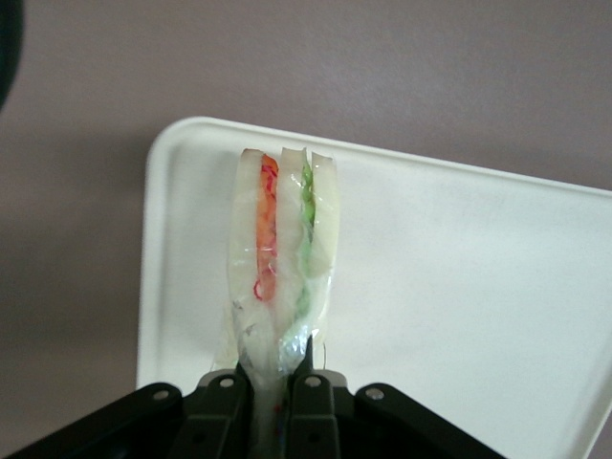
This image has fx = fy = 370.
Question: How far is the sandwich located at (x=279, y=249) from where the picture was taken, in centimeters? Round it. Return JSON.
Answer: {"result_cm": 15}

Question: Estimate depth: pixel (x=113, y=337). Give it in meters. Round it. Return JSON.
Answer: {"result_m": 0.26}

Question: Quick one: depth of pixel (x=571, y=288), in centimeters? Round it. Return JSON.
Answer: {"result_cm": 28}

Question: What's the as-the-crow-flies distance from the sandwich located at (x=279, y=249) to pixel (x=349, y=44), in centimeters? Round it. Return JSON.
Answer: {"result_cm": 14}

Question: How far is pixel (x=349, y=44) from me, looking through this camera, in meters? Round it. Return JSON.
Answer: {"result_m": 0.22}

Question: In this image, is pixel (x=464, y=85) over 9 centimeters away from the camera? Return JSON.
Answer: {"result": true}

